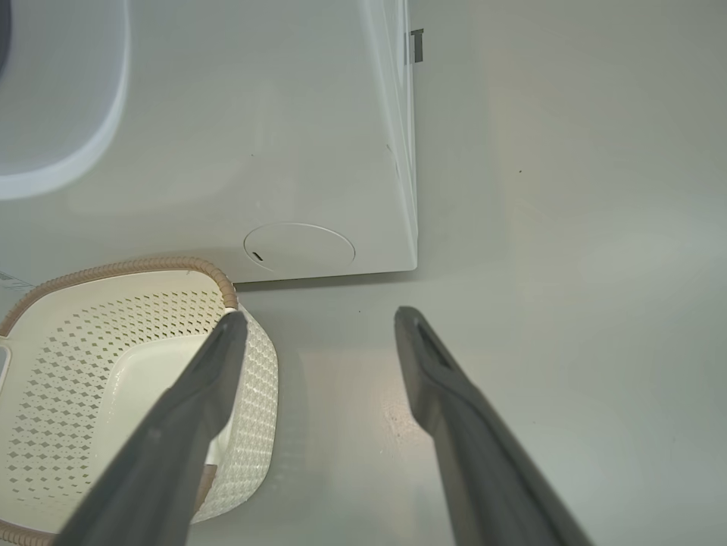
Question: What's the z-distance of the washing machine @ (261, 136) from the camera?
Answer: 22.2 centimetres

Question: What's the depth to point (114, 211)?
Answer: 29.8 centimetres

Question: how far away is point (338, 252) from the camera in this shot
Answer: 35.7 centimetres

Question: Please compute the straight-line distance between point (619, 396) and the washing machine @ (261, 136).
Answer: 34.5 centimetres

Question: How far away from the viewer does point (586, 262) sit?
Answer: 37.7 centimetres

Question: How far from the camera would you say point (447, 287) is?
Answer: 39.7 centimetres

